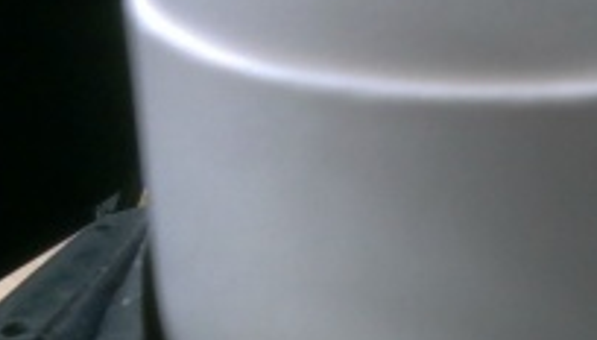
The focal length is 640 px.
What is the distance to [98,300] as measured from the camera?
75 millimetres

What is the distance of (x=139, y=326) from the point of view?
0.245ft

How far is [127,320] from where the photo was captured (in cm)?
7.5

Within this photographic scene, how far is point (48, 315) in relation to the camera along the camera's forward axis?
0.069 meters

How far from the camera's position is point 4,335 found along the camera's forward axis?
66 millimetres
